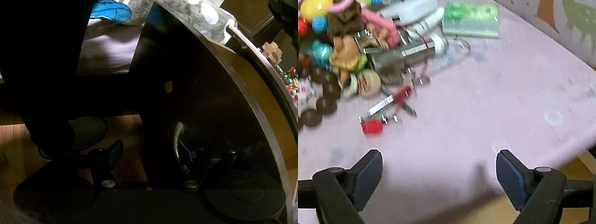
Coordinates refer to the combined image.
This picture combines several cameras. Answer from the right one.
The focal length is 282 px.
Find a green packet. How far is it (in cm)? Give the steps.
Location: (471, 20)
Endpoints: (443, 18), (499, 21)
Apparent size = √((499 − 443)² + (21 − 18)²) = 56 px
Real size ≈ 7.0 cm
Depth = focal length × real size / apparent size = 282 × 7.0 / 56 = 35.2 cm
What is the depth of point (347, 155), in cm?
21.8
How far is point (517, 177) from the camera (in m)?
0.11
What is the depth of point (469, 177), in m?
0.20
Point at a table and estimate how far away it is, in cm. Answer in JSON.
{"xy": [517, 100], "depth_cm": 25.8}
